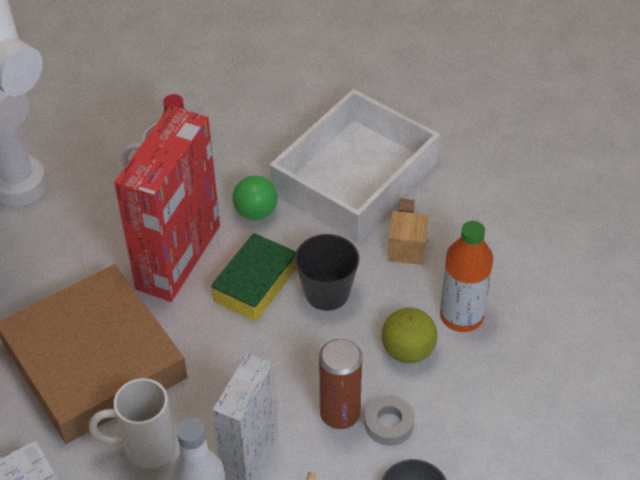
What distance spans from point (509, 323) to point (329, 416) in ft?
0.99

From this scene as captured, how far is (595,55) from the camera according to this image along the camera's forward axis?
2.05 m

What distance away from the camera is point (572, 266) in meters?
1.75

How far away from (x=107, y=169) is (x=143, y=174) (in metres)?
0.33

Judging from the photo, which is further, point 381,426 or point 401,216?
point 401,216

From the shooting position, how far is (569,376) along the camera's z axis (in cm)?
163.3

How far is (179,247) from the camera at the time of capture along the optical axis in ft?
5.52

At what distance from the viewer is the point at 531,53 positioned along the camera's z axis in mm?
2050

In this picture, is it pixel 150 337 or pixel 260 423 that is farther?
pixel 150 337

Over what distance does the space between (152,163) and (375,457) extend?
47.2cm

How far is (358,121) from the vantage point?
1940mm

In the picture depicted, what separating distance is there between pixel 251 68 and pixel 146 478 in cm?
77.0

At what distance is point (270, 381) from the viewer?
1471 millimetres

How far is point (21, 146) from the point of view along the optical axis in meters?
1.78

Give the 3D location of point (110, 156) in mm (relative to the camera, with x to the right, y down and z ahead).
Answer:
(-325, -130, 1903)

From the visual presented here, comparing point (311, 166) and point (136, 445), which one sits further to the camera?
point (311, 166)

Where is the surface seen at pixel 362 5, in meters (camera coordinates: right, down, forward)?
(0.074, -0.408, 2.134)

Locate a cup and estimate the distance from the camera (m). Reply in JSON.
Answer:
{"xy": [327, 267], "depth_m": 1.731}
